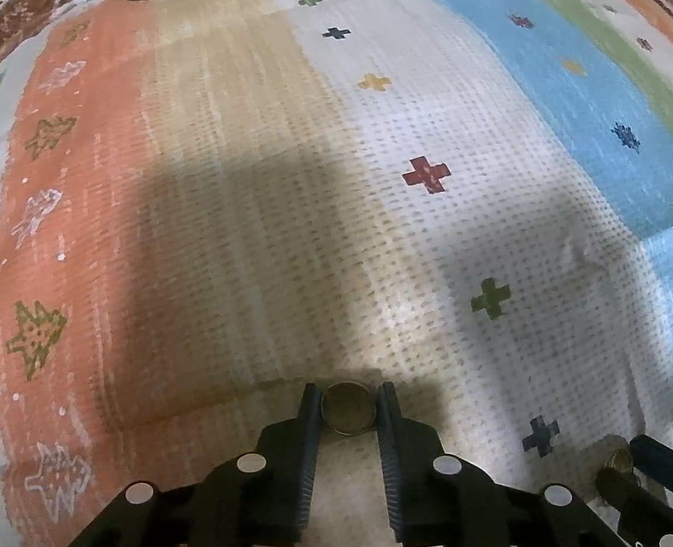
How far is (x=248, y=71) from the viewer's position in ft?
0.569

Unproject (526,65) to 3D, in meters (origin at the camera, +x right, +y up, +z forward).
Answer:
(0.113, 0.130, 0.176)

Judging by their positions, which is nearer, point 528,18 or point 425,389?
point 425,389

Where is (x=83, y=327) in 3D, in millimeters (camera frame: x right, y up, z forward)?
(-106, -20, 126)

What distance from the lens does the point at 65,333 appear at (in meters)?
0.125

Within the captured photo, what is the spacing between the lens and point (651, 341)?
0.379ft

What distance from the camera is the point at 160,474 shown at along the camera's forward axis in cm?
10.7

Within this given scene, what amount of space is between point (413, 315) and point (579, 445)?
0.276 feet

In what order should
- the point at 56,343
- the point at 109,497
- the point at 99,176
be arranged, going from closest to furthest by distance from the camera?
the point at 109,497
the point at 56,343
the point at 99,176

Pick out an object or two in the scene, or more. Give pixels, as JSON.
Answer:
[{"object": "plain gold ring", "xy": [349, 410]}]

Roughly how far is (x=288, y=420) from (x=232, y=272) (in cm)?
6.2

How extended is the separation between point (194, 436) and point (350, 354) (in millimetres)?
63

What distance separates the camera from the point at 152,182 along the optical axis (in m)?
0.150

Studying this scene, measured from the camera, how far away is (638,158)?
0.497 feet

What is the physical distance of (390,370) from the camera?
0.119 meters

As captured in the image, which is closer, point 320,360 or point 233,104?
point 320,360

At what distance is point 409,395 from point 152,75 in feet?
0.726

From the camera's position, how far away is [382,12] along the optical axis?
0.194 metres
